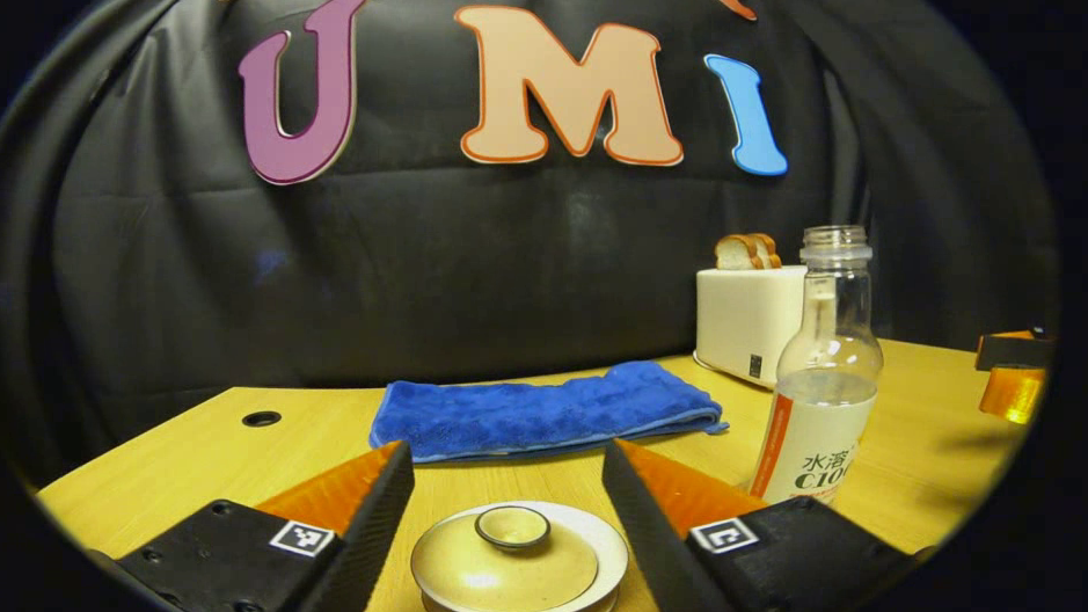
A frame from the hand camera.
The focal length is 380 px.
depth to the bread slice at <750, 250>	40.2 centimetres
